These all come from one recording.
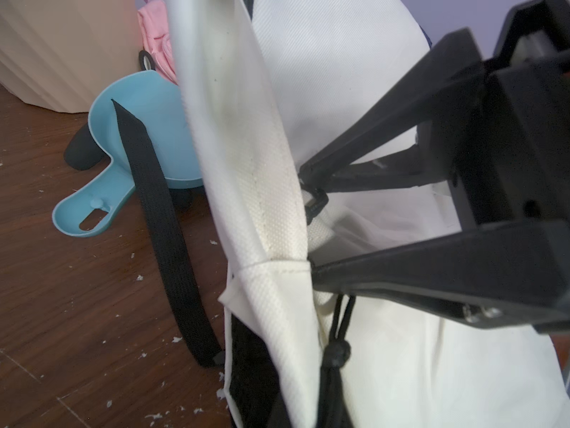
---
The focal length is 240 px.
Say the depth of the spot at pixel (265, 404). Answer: About 4.4 inches.
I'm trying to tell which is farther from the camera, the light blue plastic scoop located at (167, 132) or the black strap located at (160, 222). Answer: The light blue plastic scoop, by depth.
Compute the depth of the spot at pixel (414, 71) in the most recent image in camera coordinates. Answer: Around 3.6 inches.
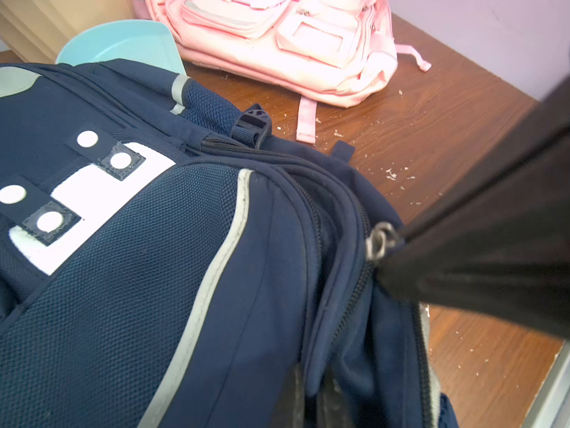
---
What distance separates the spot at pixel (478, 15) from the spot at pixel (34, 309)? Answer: Just about 27.4 inches.
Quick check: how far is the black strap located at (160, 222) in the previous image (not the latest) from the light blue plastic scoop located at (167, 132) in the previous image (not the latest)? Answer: I'd say 4.3 inches.
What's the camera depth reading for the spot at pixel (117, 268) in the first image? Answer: The depth is 9.1 inches.
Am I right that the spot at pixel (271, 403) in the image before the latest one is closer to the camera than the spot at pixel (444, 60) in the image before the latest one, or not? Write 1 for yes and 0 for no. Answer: 0
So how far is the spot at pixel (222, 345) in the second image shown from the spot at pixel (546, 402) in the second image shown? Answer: I get 11.0 inches.
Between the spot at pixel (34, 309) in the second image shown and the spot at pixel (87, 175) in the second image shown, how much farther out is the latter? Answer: Something like 2.1 inches.
